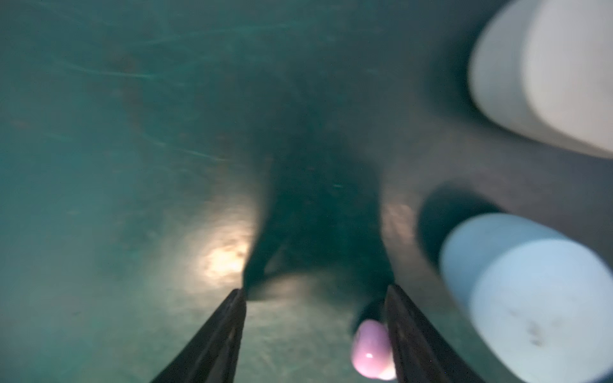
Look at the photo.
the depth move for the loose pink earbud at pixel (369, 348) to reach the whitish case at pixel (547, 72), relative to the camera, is closer
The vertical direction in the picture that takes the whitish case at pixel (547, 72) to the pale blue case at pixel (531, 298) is down.
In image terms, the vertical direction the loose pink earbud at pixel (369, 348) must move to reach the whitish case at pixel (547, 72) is up.
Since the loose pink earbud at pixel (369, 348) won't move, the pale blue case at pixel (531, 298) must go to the left in the image to meet it.
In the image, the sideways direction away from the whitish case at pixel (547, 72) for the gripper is left.
